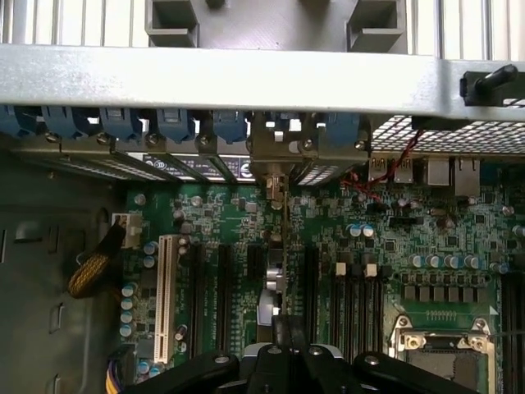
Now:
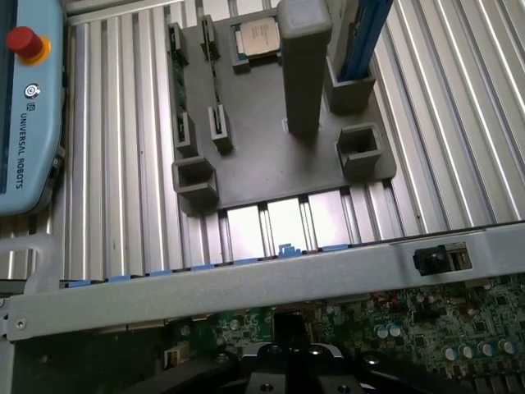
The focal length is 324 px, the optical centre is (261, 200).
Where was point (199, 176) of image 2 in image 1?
[179, 24]
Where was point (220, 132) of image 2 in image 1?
out of view
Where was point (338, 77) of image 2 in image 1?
out of view
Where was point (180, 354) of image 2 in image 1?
[130, 219]
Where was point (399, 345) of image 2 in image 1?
[369, 247]
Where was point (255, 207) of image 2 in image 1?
hidden
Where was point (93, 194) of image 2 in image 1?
[42, 27]
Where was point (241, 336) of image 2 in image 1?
[202, 214]
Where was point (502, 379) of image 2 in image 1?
[459, 291]
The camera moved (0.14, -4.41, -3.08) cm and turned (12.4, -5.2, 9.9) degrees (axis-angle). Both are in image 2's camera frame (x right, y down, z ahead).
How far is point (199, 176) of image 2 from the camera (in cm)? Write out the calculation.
In image 1: (179, 24)
Lens distortion: small
Corrected for the turn = (179, 24) rotated by (-12.4, 5.2, -9.9) degrees = (195, 121)
Shift in y = 121 - 176 = -55 px
Pixels from centre = 121 - 200 = -79 px
Depth = (focal length × move down - pixels from centre × move ahead) / shift = (324 × (-4.41) - (-79) × (-3.08)) / (-55) = (-1428.84 - 243.32) / (-55) = -1672.16 / (-55) = 30.4 cm
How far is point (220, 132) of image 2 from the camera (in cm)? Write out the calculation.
In image 1: out of view, so can't triangulate
Depth by eye ≈ 30.8 cm
